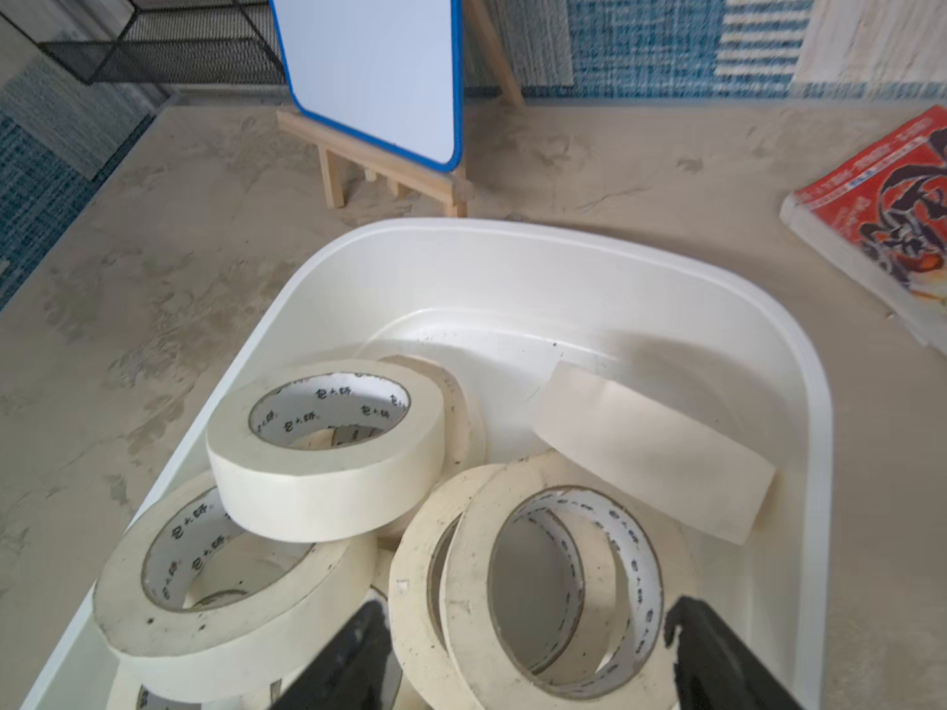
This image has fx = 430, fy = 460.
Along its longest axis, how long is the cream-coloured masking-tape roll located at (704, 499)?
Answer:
The real-world length of the cream-coloured masking-tape roll located at (704, 499) comes to approximately 114mm.
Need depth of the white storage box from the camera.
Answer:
Seen from the camera, the white storage box lies at a depth of 334mm.
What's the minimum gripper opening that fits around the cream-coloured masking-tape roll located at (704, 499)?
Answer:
The cream-coloured masking-tape roll located at (704, 499) measures 42mm across.
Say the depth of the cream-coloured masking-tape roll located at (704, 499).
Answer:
In camera coordinates, the cream-coloured masking-tape roll located at (704, 499) has a depth of 199mm.
